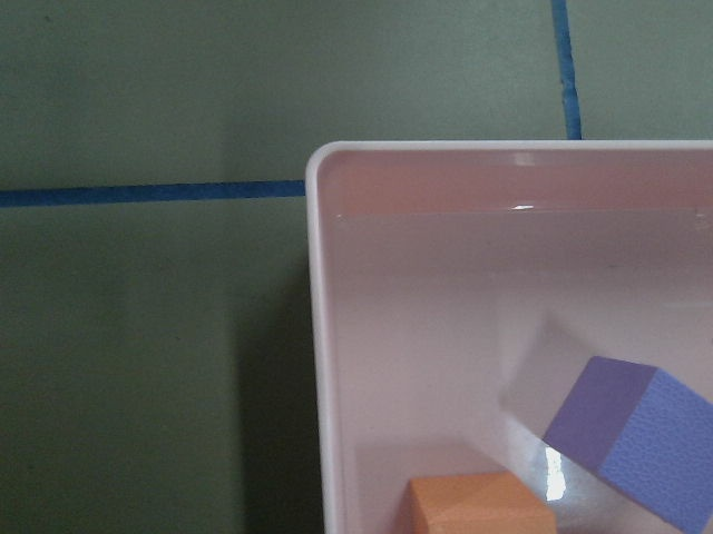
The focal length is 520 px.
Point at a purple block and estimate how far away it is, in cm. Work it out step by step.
Pixel: (630, 423)
Edge pixels: (618, 488), (684, 386)
Size in pixels = sqrt((684 - 618)**2 + (488 - 386)**2) = 121 px
Physical size ~ 6.1 cm
Depth = focal length * physical size / size in pixels = 520 * 6.1 / 121 = 26.2 cm
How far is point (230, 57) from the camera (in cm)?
32.0
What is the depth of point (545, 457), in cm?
30.8
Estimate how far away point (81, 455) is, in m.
0.29
